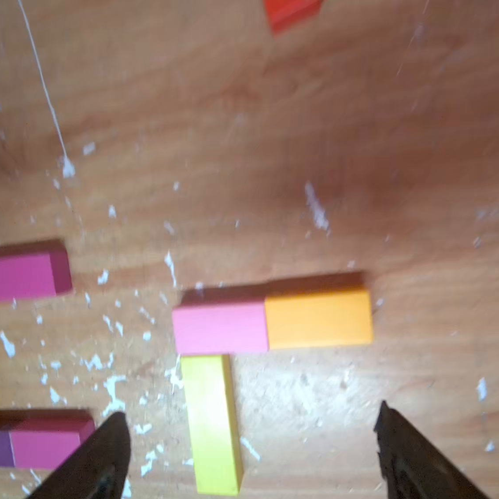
1. Determine if the end effector, advanced 200 millimetres along its pointing direction, would still be short of the pink block at [219, 327]. (yes/no)
No.
2. State whether the long yellow block at [322, 318] appears left or right of the gripper.
Right.
3. Left of the end effector or right of it, where's the pink block at [219, 327]?
Left.
4. how much do we shift the wrist sideways to center the fingers on the magenta block at [31, 276]
Roughly is fine.
157 millimetres to the left.
